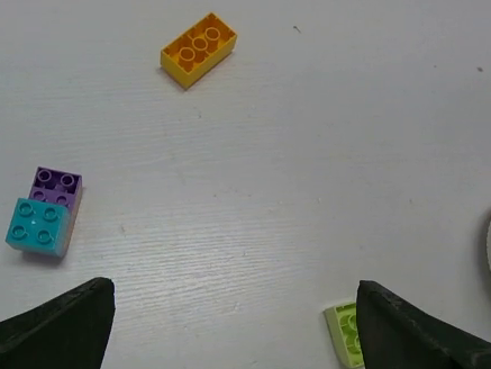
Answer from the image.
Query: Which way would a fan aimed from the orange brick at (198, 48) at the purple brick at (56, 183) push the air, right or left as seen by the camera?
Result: Left
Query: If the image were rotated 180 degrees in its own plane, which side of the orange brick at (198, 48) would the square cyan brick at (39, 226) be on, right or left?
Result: Right
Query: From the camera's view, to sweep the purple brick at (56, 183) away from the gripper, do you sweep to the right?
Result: No
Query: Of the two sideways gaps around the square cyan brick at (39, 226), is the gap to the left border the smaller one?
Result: Yes
